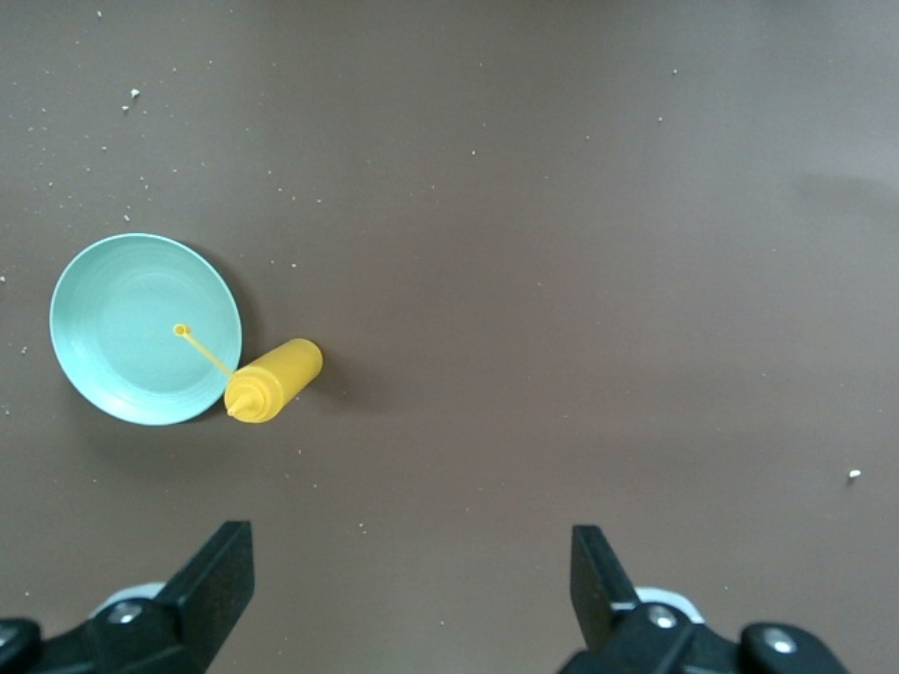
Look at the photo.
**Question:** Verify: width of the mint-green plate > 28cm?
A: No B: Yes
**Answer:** A

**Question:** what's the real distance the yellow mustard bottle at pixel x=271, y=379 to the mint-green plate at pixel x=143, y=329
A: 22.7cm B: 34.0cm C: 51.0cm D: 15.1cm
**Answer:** A

